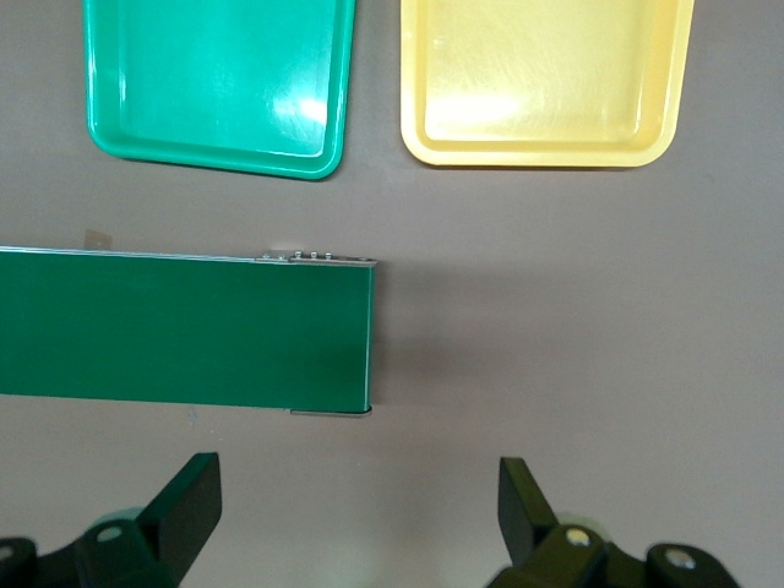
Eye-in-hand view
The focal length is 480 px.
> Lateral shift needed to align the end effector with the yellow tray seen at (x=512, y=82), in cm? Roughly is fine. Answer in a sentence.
Measured sideways from the fingers, the position of the yellow tray seen at (x=512, y=82) is 13 cm to the right.
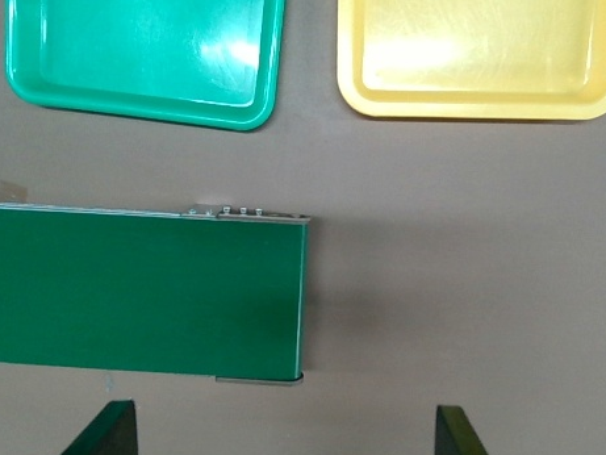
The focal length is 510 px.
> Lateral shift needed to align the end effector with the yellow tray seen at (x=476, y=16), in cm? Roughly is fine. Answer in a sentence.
Measured sideways from the fingers, the position of the yellow tray seen at (x=476, y=16) is 16 cm to the right.
